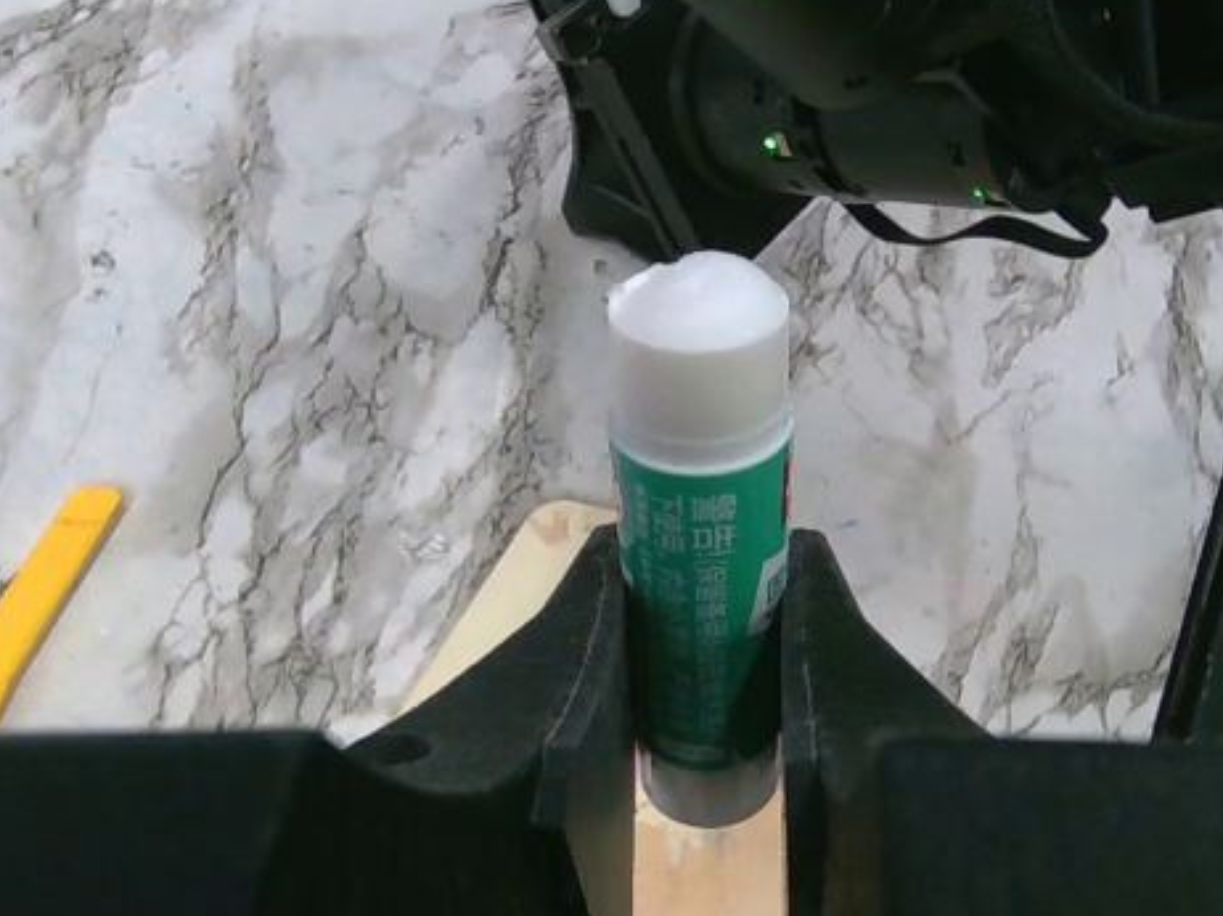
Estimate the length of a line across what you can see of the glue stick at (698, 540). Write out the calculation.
Real size ≈ 1.7 cm
Opposite edges: (620, 542), (786, 538)
Size in the image = √((786 - 620)² + (542 - 538)²) = 166 px
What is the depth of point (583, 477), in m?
0.371
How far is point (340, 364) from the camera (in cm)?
35.7
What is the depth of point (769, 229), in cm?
32.9
